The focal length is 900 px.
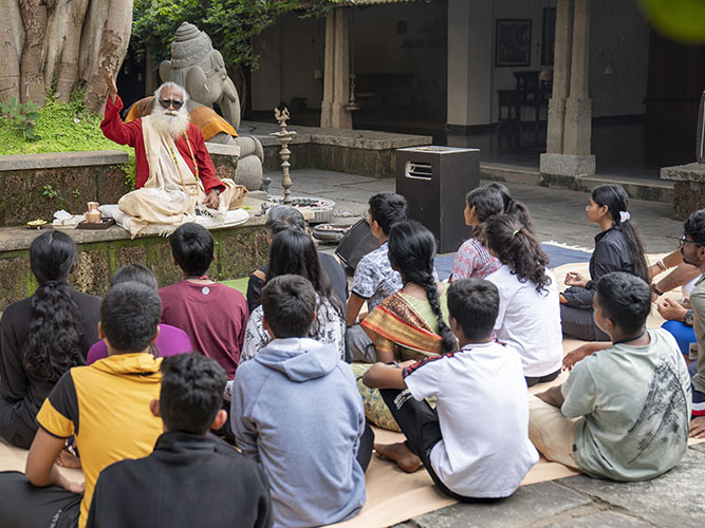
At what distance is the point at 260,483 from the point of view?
2.21m

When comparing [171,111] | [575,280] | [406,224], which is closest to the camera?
[406,224]

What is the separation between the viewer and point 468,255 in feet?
16.3

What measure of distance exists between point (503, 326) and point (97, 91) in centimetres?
525

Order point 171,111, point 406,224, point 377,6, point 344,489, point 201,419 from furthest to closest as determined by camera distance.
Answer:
point 377,6
point 171,111
point 406,224
point 344,489
point 201,419

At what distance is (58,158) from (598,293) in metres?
5.02

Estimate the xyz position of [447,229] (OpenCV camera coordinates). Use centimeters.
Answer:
(84, -30, 798)

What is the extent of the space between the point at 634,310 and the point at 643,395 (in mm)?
318

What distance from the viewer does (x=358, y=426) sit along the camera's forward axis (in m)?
3.14

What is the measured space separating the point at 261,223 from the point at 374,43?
14508 millimetres

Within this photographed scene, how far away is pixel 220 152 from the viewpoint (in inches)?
313

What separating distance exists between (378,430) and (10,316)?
5.56 ft

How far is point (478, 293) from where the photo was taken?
3141 millimetres

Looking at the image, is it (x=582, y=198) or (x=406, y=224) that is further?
(x=582, y=198)

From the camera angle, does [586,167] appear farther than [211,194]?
Yes

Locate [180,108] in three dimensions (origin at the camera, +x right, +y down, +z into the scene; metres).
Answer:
(-1.30, -1.18, 6.81)

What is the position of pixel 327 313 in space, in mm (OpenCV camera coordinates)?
(-104, 202, 3702)

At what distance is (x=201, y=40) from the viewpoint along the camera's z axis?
30.6 ft

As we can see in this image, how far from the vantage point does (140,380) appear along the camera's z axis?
107 inches

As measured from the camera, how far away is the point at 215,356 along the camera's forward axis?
3940 mm

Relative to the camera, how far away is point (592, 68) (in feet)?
60.1

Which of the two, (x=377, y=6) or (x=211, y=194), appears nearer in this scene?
(x=211, y=194)

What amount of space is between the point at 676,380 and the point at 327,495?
1401mm
